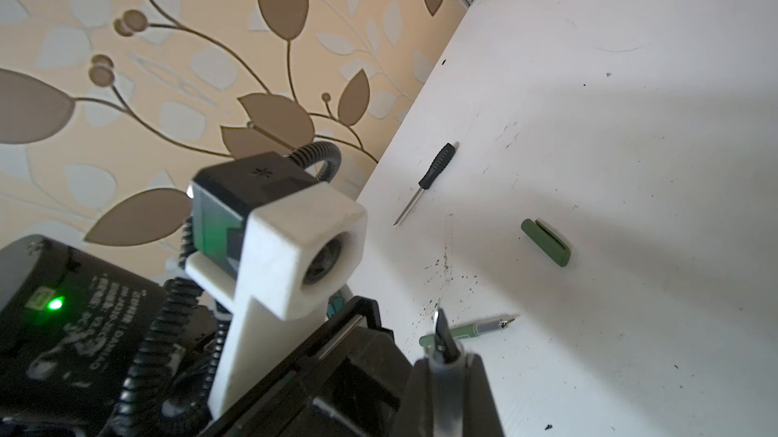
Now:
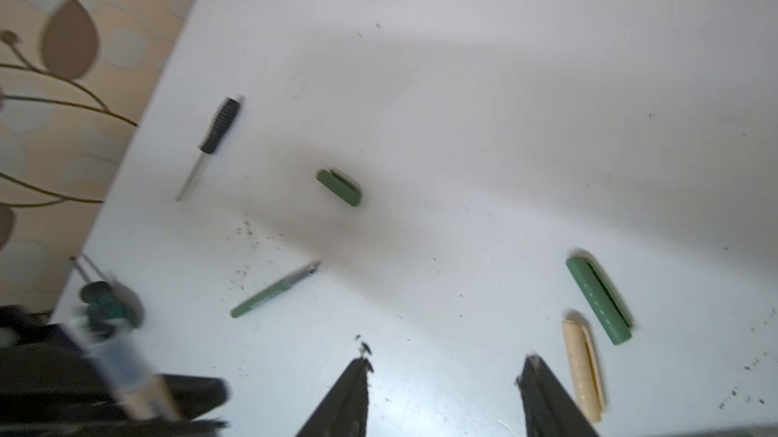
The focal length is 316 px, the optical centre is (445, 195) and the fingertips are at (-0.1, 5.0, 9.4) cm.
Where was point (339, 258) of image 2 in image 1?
[539, 318]
